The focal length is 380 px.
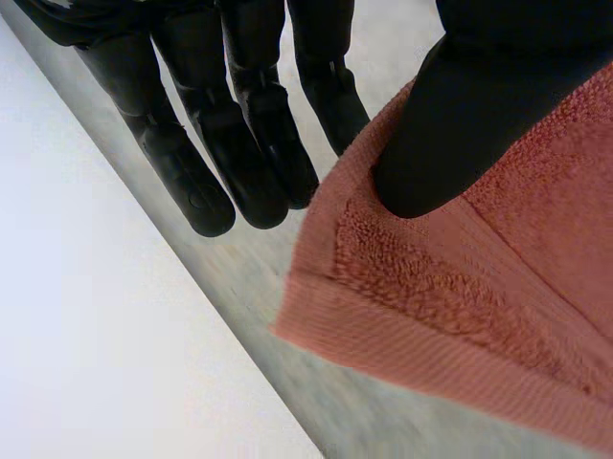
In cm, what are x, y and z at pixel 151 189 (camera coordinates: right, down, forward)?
(-28.2, -7.8, 67.8)

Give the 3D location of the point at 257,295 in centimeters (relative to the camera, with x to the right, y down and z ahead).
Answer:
(-7.9, 10.0, 59.5)

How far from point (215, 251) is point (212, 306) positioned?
0.315 feet

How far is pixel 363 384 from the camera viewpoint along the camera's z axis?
51.0cm

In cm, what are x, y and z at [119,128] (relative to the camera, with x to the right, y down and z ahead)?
(-35.4, -19.7, 70.3)

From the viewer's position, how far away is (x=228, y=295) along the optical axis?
62.3 centimetres

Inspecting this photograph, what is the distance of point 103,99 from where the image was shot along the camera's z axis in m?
0.72

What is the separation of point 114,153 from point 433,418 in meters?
0.69

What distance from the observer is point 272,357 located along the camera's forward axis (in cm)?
58.7

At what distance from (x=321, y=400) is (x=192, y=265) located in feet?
1.01

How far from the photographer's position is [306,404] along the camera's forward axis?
22.09 inches

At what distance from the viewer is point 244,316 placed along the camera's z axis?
0.61m

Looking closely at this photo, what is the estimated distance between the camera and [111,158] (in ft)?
2.33

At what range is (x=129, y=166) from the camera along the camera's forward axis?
2.278 ft

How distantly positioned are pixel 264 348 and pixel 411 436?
24.5 cm

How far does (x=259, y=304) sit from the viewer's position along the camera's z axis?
59.5 cm
